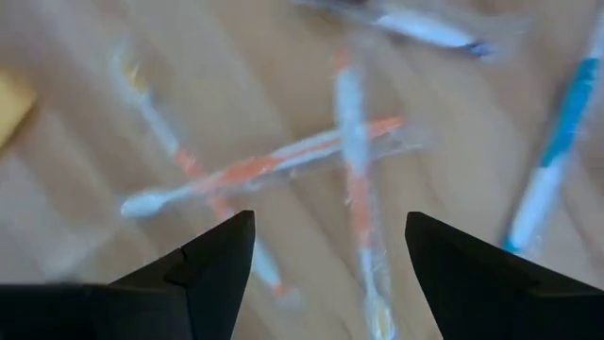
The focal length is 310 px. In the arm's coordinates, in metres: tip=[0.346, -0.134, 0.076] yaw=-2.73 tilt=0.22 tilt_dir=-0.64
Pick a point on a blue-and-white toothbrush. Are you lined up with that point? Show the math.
Blue-and-white toothbrush: pixel (552, 161)
Spot straight below the gripper: (334, 178)
Offset right in the picture ≈ 0.125 m
Offset up in the picture ≈ 0.013 m
Picture right, in the arm's axes = (cos(yaw), sin(yaw)) = (cos(-2.73), sin(-2.73)) = (-0.916, -0.400)
Picture up, in the arm's axes = (-sin(yaw), cos(yaw)) = (0.400, -0.916)
Move = offset right × picture right + offset up × picture up = 0.125 × (-0.916, -0.400) + 0.013 × (0.400, -0.916) = (-0.109, -0.062) m
Target = tip + move = (0.346, -0.134) + (-0.109, -0.062) = (0.237, -0.196) m
Distance to move = √((-0.109)² + (-0.062)²) = 0.125 m
Lined up (within 0.02 m)? 0.125 ≥ 0.02, so no
